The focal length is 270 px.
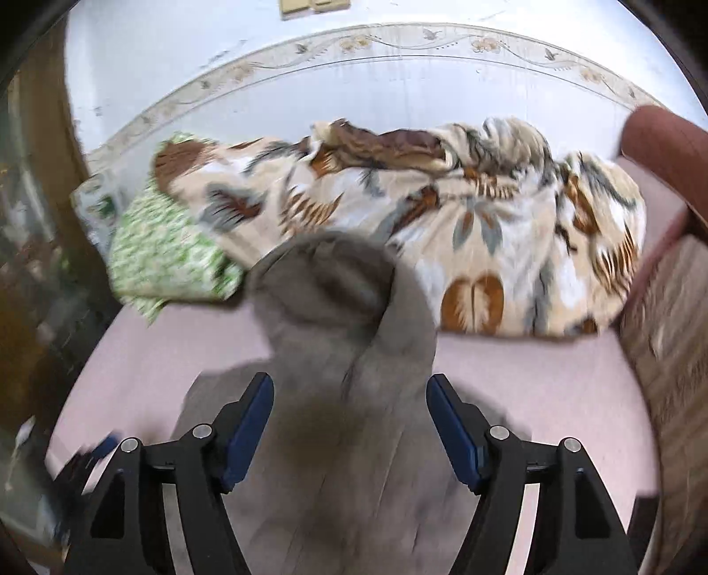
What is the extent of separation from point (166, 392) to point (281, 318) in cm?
30.5

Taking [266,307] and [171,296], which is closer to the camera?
[266,307]

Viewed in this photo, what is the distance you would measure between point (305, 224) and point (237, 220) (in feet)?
0.40

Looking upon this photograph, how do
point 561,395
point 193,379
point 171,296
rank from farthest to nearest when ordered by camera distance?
point 171,296, point 193,379, point 561,395

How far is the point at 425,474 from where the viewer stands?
247mm

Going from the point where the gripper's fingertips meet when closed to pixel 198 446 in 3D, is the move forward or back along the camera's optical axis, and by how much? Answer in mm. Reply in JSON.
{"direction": "back", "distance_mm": 66}

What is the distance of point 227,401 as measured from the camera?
1.127ft

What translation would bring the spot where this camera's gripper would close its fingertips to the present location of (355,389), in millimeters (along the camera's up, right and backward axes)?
(-86, 9, -256)

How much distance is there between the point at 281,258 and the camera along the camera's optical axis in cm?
35.5

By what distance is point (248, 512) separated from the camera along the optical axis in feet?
0.85

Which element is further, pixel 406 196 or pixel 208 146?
pixel 208 146

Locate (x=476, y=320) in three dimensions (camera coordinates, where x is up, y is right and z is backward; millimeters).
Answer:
(-25, 212, -417)

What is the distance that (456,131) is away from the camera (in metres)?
0.42

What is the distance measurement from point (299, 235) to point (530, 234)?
0.37 metres

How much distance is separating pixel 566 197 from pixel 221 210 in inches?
25.81

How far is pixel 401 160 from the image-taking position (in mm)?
430

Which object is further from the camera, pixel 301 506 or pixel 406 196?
pixel 406 196

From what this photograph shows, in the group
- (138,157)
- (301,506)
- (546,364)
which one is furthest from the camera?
(138,157)

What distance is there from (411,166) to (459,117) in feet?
0.79

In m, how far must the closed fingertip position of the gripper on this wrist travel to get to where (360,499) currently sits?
0.21

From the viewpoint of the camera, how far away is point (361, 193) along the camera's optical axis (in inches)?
17.75

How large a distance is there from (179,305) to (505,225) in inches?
29.54

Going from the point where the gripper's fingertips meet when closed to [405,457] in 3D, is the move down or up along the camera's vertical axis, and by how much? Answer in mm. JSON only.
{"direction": "down", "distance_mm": 136}

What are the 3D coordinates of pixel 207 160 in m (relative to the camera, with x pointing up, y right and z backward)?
(0.319, -0.313, -0.479)

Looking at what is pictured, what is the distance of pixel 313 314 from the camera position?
42.7 cm

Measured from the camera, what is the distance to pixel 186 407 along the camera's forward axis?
1.144ft

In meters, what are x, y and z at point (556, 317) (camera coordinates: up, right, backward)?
(-0.021, 0.348, -0.360)
